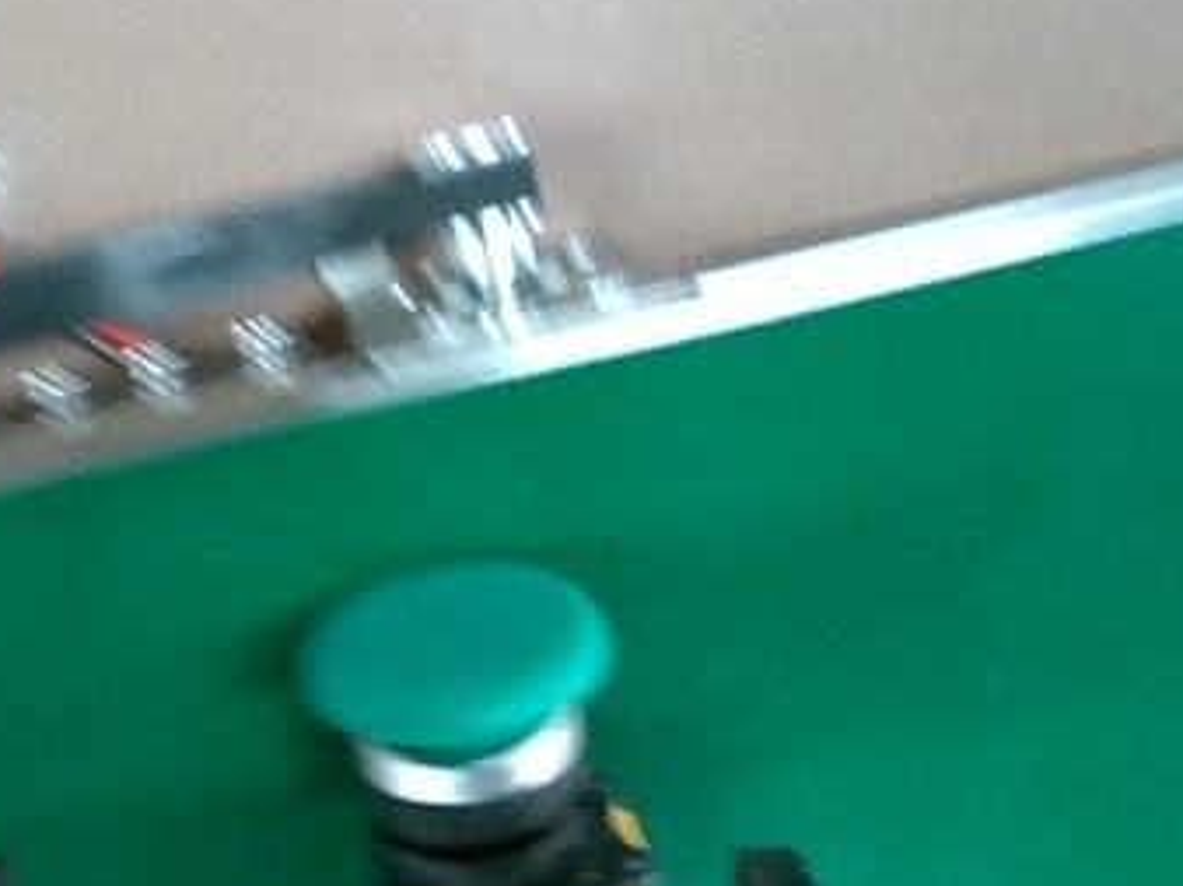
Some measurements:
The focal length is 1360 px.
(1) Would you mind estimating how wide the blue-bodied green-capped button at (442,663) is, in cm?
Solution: approximately 3 cm
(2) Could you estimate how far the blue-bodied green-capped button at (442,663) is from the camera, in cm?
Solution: approximately 18 cm
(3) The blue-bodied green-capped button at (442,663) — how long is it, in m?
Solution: approximately 0.04 m
